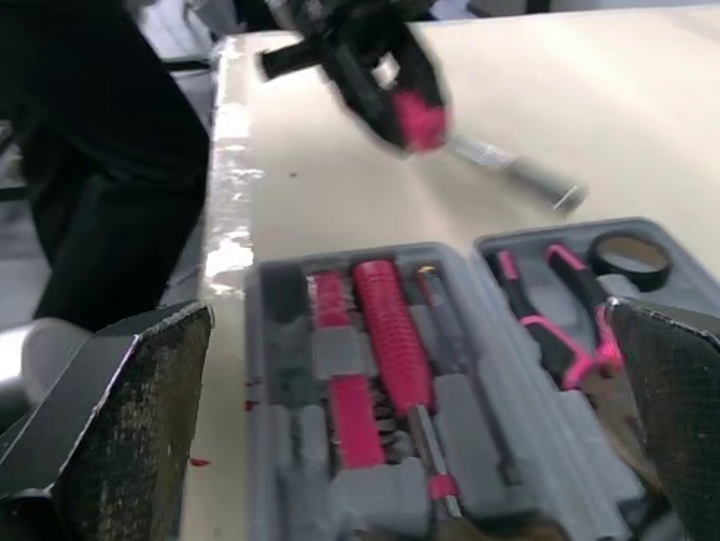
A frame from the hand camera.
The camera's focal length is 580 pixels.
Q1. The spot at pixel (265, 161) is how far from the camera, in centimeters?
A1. Somewhere near 46.2cm.

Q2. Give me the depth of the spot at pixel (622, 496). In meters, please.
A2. Around 0.213m.

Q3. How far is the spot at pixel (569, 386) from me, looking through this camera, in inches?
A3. 9.9in, roughly.

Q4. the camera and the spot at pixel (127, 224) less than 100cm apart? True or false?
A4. True.

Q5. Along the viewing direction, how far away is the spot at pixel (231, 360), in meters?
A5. 0.290m, roughly.

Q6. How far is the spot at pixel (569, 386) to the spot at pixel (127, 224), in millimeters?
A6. Close to 765mm.

